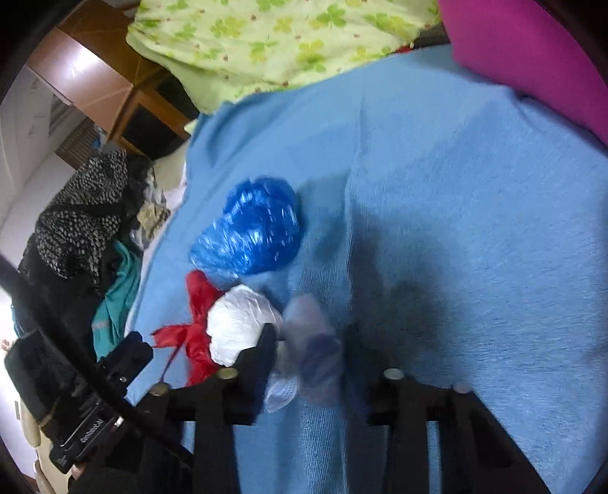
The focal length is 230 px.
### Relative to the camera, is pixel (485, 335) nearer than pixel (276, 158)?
Yes

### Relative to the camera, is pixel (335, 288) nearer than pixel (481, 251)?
No

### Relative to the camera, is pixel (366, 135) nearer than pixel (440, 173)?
No

